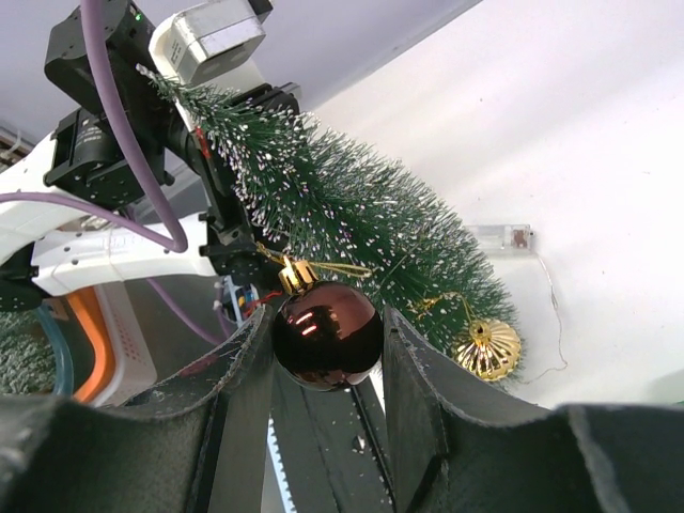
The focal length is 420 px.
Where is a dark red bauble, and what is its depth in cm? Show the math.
Position in the image: (328, 337)
Endpoints: (290, 298), (367, 375)
Apparent size = √((367 - 290)² + (375 - 298)²) = 109 px
Physical size ≈ 3.5 cm
Depth = focal length · physical size / apparent size = 420 · 3.5 / 109 = 13.5 cm
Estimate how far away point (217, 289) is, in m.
0.646
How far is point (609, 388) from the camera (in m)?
0.405
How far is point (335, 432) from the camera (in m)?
0.501
